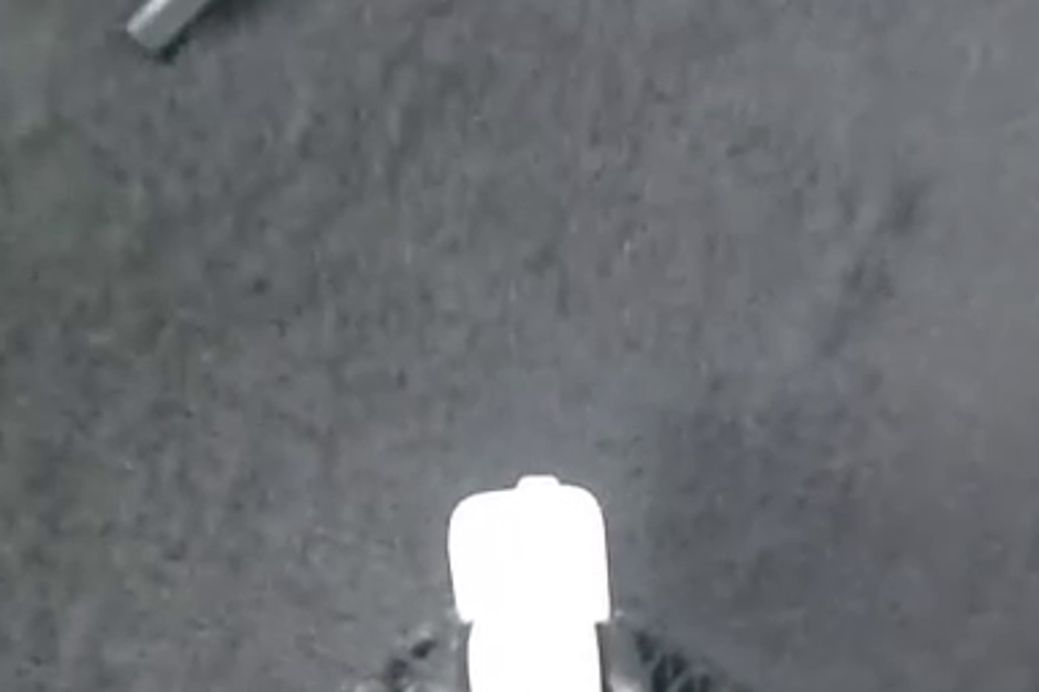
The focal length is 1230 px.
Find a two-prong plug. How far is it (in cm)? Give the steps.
Pixel: (527, 576)
Edges: (471, 684), (600, 670)
Apparent size = sqrt((600 - 471)^2 + (684 - 670)^2) = 130 px
Physical size: about 1.3 cm
Distance from the camera = focal length * physical size / apparent size = 1230 * 1.3 / 130 = 12.3 cm
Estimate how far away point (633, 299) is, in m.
0.147
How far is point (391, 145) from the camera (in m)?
0.141
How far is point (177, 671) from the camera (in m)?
0.153
